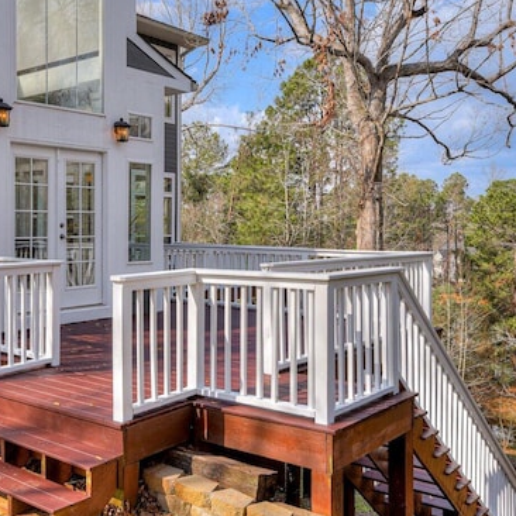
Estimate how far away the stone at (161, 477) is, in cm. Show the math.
Edge pixels: (143, 474), (184, 474)
Actual span: about 24.0 cm
Span in pixels = 184 - 143 = 41 px
Focal length: about 600 px
Depth = focal length * actual span / span in pixels = 600 * 24.0 / 41 = 351.2 cm
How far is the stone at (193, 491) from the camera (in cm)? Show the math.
Edge pixels: (173, 487), (218, 487)
Actual span: about 24.4 cm
Span in pixels = 218 - 173 = 45 px
Depth = focal length * actual span / span in pixels = 600 * 24.4 / 45 = 325.3 cm
